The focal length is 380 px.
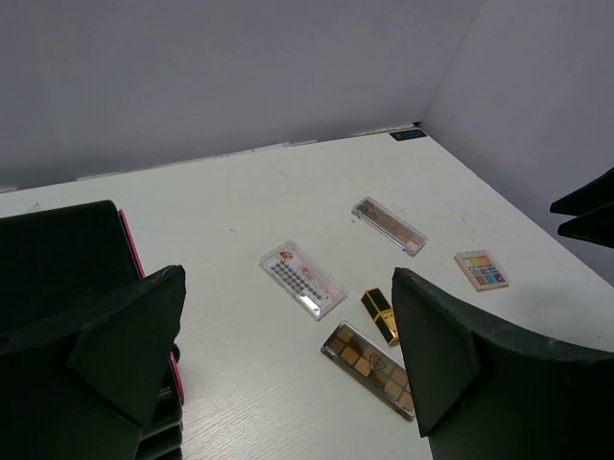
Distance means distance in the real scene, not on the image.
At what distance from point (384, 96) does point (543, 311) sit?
53.7 cm

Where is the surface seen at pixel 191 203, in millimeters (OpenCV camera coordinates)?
(-168, -47, 584)

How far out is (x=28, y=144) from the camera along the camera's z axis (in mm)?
515

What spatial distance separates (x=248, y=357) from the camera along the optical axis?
17.19 inches

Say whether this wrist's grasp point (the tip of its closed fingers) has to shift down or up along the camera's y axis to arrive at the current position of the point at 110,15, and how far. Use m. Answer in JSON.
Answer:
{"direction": "up", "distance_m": 0.284}

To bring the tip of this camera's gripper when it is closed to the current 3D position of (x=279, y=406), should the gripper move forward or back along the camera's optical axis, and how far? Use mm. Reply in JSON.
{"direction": "forward", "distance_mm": 257}

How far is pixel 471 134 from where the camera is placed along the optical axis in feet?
2.92

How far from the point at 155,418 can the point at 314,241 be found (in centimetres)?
38.9

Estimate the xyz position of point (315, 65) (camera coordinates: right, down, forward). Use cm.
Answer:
(2.8, -30.4, 67.9)

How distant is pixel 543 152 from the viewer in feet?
2.52

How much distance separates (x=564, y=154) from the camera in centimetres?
73.7

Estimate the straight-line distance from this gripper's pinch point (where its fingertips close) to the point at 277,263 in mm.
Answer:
394

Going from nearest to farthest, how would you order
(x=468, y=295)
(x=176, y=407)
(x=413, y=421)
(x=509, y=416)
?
(x=509, y=416)
(x=176, y=407)
(x=413, y=421)
(x=468, y=295)

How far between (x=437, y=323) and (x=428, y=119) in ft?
3.23

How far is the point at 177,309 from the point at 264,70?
57.3cm

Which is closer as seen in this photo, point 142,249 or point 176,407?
point 176,407

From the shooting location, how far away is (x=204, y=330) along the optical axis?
447mm

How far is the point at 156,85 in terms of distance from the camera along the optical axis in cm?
55.1

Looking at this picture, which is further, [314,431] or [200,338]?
[200,338]

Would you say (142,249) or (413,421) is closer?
(413,421)

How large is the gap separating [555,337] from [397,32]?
0.60 meters

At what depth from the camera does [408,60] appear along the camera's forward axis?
2.622ft

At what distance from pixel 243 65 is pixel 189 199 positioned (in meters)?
0.23

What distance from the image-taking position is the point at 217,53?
22.16 inches

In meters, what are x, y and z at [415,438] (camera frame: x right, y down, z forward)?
(0.129, 0.228, 0.415)

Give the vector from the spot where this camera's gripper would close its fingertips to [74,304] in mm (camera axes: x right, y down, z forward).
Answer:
(-140, 29, 92)

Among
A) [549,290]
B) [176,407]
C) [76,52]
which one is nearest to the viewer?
[176,407]
